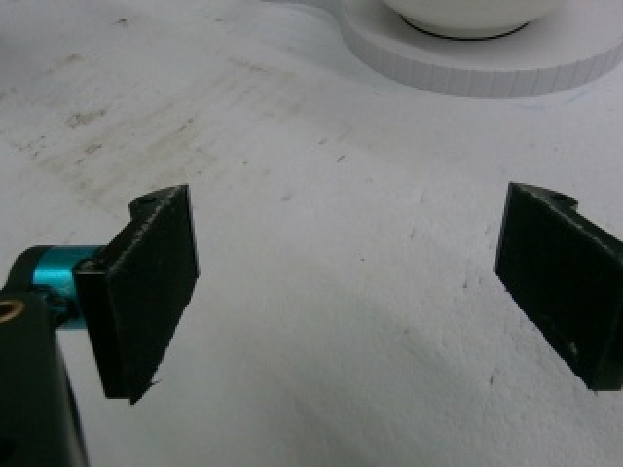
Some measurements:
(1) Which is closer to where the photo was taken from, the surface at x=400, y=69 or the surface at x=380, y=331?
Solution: surface at x=380, y=331
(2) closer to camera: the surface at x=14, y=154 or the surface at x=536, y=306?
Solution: surface at x=536, y=306
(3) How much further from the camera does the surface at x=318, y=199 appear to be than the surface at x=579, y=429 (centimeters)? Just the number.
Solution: 6.3
